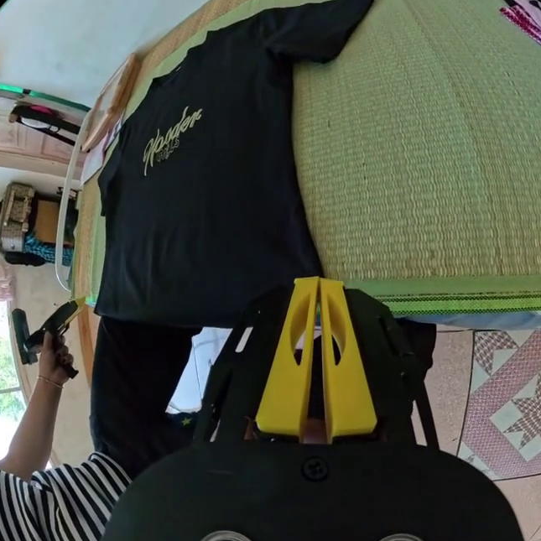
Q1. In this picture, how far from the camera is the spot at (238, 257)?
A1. approx. 380 millimetres

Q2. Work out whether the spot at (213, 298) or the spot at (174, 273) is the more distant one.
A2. the spot at (174, 273)

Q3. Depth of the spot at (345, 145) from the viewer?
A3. approx. 294 millimetres

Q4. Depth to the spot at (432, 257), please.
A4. approx. 218 millimetres

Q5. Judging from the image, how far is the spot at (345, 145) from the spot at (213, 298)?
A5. approx. 320 millimetres

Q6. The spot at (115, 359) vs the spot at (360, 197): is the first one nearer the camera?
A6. nope

